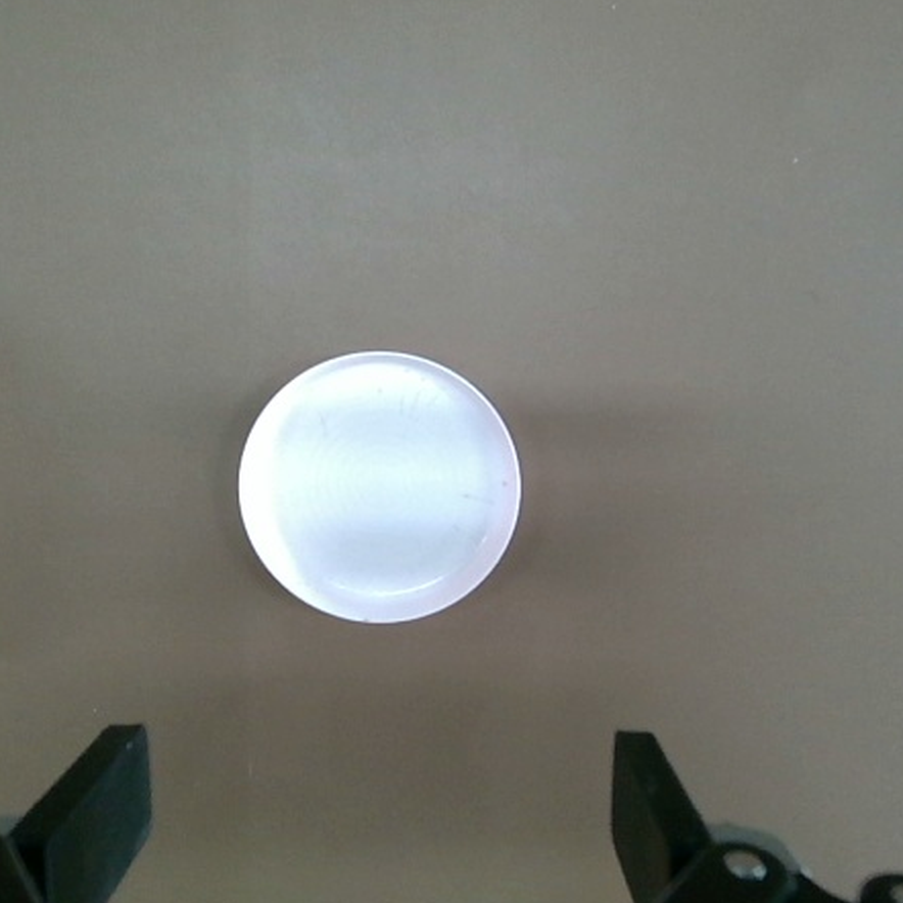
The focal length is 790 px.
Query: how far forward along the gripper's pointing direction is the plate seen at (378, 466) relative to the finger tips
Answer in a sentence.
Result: The remaining forward travel before the fingers are even with the plate is 37 cm.
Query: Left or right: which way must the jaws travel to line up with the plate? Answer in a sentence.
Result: Relative to my fingers, the plate is on my left.
